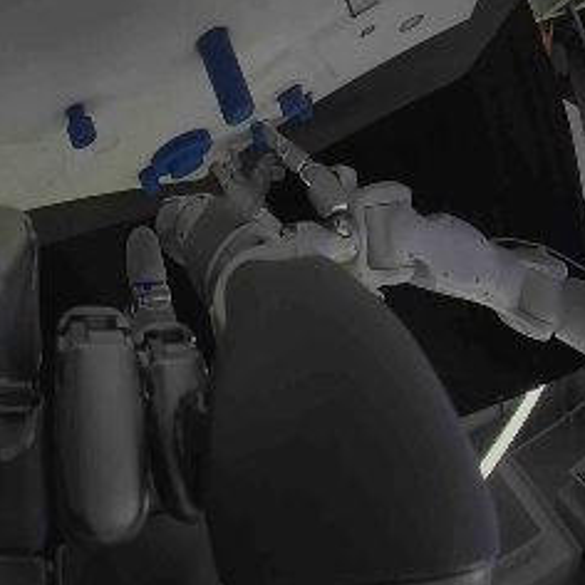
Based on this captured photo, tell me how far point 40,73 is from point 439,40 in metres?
0.42

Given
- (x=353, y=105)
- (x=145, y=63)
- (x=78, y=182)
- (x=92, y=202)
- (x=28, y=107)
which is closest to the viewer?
(x=28, y=107)

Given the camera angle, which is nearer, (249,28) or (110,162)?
(249,28)

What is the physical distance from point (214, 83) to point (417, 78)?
0.48 metres

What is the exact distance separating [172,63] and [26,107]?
73mm

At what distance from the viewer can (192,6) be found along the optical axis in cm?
11.4

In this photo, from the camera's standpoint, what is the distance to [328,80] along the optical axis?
12.40 inches

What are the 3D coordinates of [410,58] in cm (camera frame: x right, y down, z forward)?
(15.6, -23.3, 37.7)

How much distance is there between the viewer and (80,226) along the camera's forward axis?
0.35 metres

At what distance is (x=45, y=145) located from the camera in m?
0.15

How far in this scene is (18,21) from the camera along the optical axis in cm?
6.6

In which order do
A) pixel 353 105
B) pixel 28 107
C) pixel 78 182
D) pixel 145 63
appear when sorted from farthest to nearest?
pixel 353 105, pixel 78 182, pixel 145 63, pixel 28 107

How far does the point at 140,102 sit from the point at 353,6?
0.413ft

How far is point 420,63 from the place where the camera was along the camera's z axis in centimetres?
41.8

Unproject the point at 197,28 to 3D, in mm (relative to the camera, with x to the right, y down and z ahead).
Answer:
(-39, -96, 129)

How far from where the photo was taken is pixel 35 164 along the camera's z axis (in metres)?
0.17

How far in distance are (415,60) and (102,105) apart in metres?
0.40

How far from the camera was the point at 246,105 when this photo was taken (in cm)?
14.5

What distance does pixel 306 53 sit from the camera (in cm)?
23.2

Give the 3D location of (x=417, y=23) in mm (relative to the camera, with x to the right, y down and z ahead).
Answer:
(116, -186, 253)

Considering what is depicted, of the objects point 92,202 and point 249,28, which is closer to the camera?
point 249,28

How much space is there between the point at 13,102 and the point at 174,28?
0.07 metres

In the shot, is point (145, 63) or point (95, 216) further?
point (95, 216)
